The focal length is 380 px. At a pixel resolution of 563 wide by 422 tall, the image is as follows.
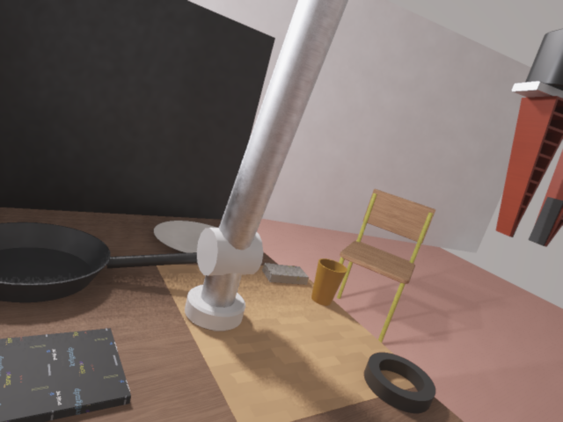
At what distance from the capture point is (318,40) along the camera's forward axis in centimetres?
49.9

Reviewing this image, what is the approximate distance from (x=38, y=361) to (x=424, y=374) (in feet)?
1.910

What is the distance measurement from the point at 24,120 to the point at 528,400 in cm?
274.6

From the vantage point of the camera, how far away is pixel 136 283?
2.366 ft

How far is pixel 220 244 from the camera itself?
608 millimetres

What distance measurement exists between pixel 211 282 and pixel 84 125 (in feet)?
1.778

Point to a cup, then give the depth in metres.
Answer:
[327,280], 0.822 metres

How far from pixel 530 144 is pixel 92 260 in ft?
2.365

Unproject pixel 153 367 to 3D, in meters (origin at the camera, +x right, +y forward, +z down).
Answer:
(-0.177, 0.527, 0.218)

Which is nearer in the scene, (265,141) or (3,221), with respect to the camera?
(265,141)

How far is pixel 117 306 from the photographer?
637mm

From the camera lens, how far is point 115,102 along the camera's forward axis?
92.3 cm

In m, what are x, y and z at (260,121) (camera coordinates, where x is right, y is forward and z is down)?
(-0.030, 0.552, -0.129)

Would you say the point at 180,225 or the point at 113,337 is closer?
the point at 113,337

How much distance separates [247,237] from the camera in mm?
620

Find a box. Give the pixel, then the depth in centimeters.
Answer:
(285,273), 89.9 centimeters

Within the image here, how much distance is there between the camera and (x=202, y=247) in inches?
25.50

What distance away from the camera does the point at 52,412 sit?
41.0 cm

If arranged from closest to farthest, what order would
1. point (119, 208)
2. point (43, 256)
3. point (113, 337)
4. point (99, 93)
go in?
point (113, 337), point (43, 256), point (99, 93), point (119, 208)
